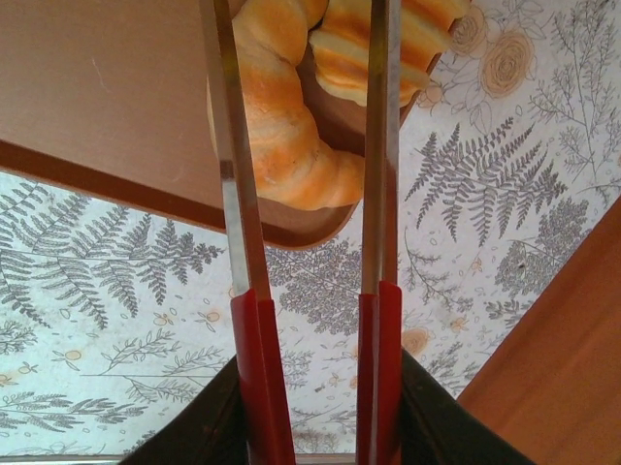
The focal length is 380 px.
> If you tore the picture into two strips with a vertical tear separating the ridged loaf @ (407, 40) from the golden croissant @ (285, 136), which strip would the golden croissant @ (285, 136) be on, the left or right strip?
left
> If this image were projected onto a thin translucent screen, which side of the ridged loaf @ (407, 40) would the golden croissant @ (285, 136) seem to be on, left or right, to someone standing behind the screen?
right
